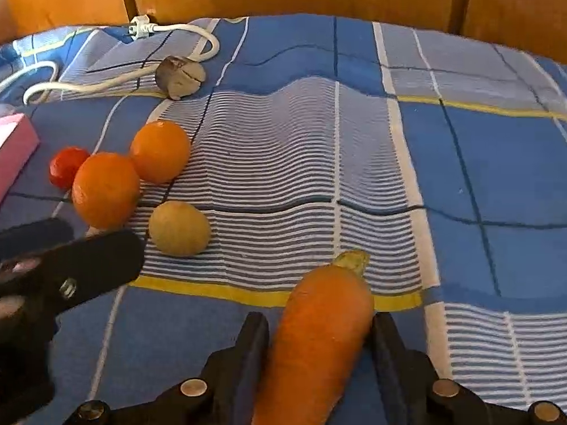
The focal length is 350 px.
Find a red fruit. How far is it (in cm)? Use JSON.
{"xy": [65, 163], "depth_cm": 16.8}
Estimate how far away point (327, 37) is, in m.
0.275
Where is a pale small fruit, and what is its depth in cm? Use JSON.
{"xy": [179, 230], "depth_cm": 14.0}
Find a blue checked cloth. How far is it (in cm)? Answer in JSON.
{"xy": [545, 235], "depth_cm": 15.6}
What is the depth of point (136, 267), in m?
0.103
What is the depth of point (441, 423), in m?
0.068
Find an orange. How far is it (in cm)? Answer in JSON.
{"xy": [160, 148], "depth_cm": 16.5}
